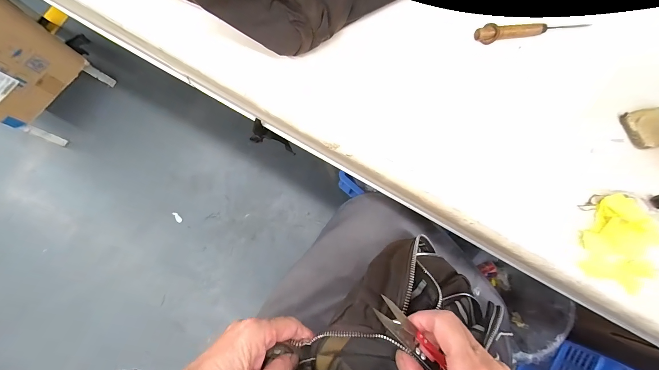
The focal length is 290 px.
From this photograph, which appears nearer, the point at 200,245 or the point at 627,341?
the point at 627,341

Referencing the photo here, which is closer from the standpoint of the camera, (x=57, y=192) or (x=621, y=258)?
(x=621, y=258)

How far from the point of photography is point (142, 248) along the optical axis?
0.915 meters

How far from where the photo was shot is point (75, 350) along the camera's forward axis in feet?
2.825

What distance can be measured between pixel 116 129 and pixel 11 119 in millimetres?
251

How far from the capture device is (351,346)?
25.9 cm

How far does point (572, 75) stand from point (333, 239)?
312mm

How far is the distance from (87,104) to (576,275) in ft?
4.445

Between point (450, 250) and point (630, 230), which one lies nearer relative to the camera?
point (630, 230)

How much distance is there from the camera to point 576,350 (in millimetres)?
587

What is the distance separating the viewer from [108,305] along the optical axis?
0.885 metres

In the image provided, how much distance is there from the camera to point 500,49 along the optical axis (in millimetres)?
295

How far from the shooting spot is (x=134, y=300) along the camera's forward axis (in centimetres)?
87.6

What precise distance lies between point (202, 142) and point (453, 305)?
0.932 m

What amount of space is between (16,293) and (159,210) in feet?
1.693

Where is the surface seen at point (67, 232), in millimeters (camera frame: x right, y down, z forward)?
(-860, 156, 949)

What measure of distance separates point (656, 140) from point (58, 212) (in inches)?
55.38

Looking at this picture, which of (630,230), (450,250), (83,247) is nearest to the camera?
(630,230)

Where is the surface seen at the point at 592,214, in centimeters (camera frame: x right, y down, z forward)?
(23.2, 2.6, 25.5)

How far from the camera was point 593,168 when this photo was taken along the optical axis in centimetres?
26.6

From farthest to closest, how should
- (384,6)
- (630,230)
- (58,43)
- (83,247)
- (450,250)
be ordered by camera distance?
(83,247), (58,43), (450,250), (384,6), (630,230)

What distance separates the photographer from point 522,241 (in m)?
0.254

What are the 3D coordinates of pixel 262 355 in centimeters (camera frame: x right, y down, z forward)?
(-5.1, 13.2, 22.2)
